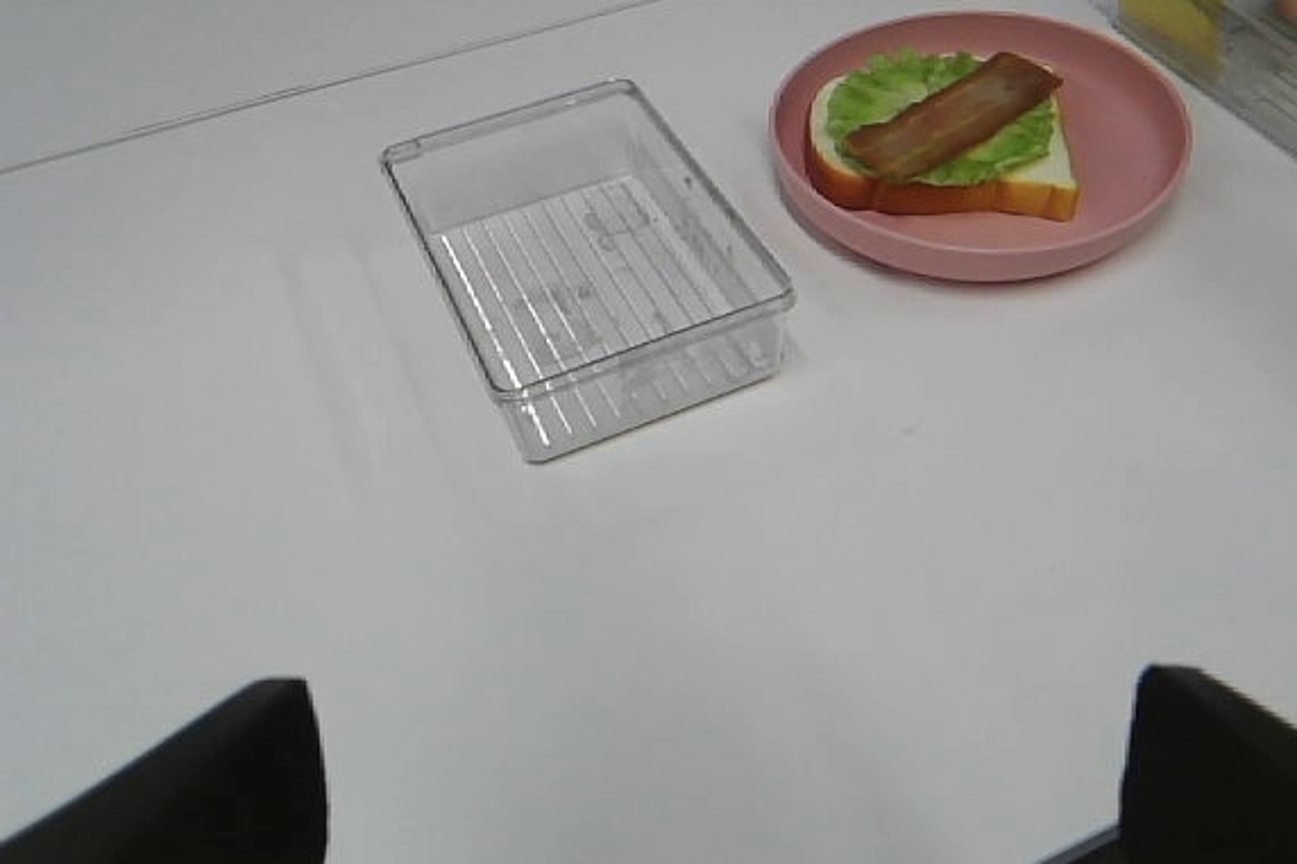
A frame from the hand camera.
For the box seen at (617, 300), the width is 138 mm.
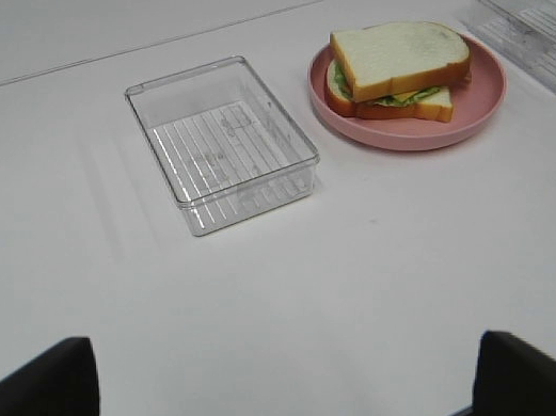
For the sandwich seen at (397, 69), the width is 149 mm.
